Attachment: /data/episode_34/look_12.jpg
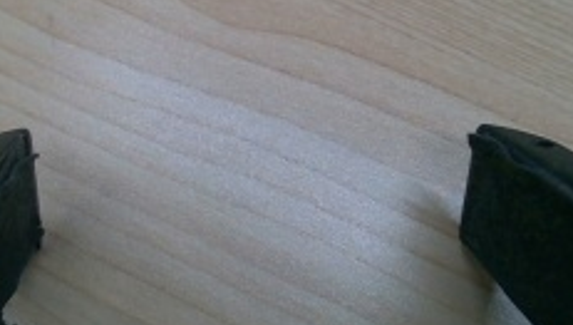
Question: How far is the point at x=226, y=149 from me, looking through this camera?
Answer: approx. 11.1 centimetres

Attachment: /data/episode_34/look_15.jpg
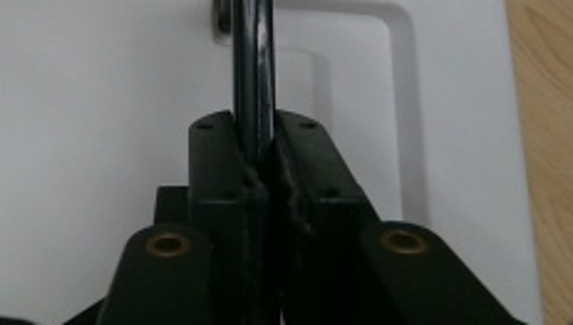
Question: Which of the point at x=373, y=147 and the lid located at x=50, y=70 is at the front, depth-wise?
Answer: the lid located at x=50, y=70

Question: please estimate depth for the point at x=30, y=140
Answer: approx. 15.5 centimetres

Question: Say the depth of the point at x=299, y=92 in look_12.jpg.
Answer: approx. 11.9 centimetres

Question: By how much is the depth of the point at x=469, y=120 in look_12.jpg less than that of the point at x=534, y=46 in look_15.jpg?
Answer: 9.8 centimetres

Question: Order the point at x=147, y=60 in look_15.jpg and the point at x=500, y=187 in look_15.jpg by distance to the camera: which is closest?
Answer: the point at x=147, y=60 in look_15.jpg

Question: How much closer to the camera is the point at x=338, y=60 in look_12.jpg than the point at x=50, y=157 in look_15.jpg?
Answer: 3.3 centimetres

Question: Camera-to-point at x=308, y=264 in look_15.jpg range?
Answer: approx. 7.9 centimetres

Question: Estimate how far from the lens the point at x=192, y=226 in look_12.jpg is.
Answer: approx. 10.3 centimetres

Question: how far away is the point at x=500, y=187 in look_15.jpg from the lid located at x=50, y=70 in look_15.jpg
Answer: approx. 16.1 centimetres

